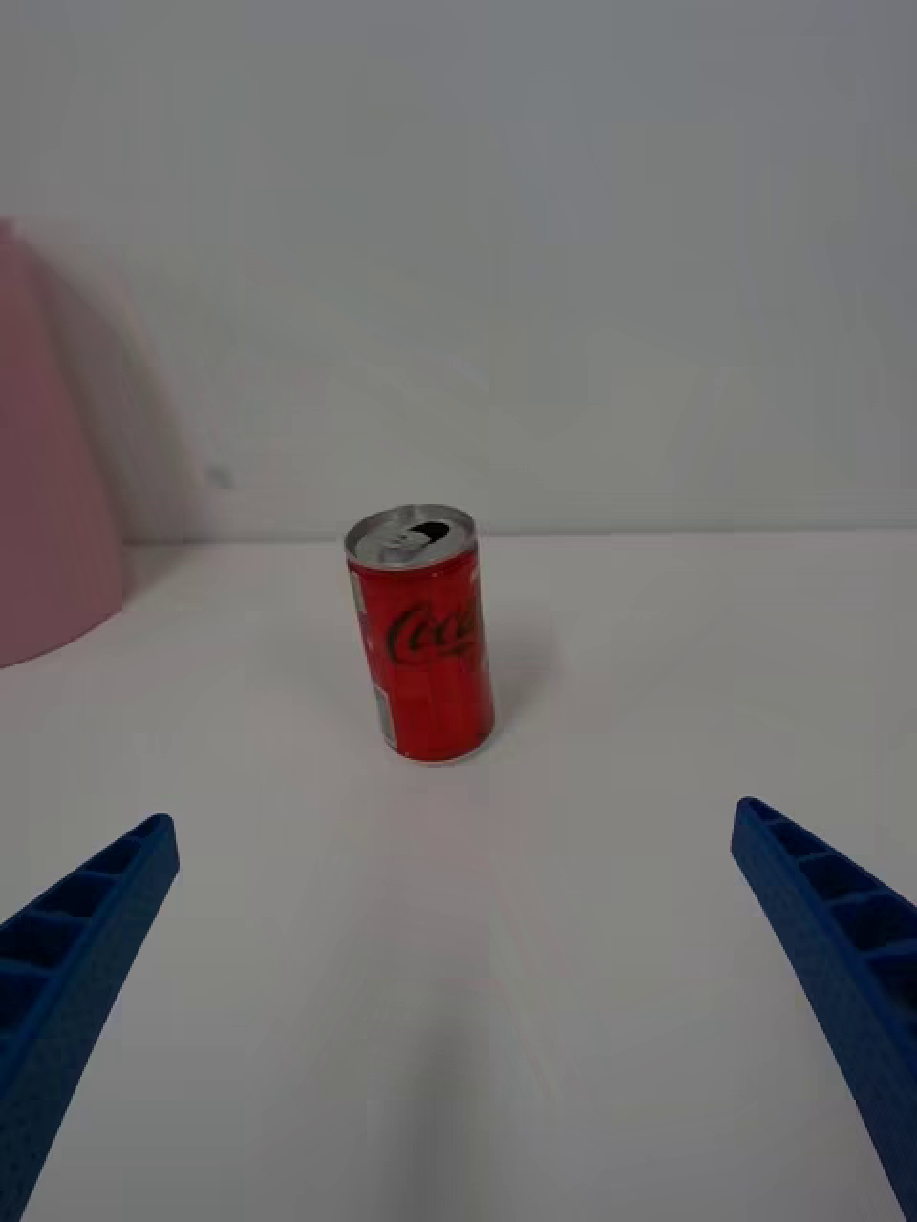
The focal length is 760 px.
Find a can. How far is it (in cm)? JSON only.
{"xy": [425, 638], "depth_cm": 29.5}
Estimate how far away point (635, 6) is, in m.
0.360
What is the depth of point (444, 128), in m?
0.397
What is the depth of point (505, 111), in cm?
39.0
